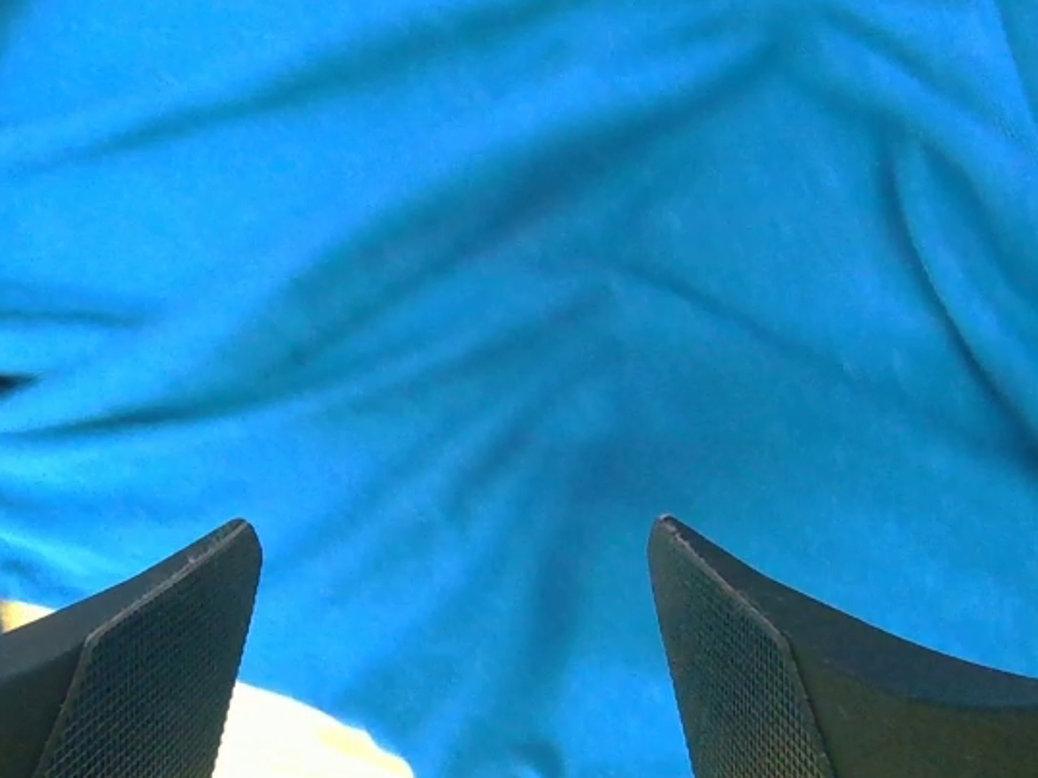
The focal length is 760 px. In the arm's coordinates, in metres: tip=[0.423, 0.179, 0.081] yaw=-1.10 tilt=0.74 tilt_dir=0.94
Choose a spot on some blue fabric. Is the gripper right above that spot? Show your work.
Blue fabric: pixel (433, 273)
Going straight down, the gripper lands at: (544, 460)
Error right in the image ≈ -0.030 m
Error up in the image ≈ 0.050 m
Image right, in the arm's axes = (cos(yaw), sin(yaw)) = (cos(-1.10), sin(-1.10)) = (0.454, -0.891)
Image up, in the arm's axes = (-sin(yaw), cos(yaw)) = (0.891, 0.454)
Move = error right × image right + error up × image up = -0.030 × (0.454, -0.891) + 0.050 × (0.891, 0.454) = (0.031, 0.049) m
Goal = tip + move = (0.423, 0.179) + (0.031, 0.049) = (0.454, 0.228) m
Distance to move = √(0.031² + 0.049²) = 0.058 m
Lined up (within 0.02 m)? 0.058 ≥ 0.02, so no
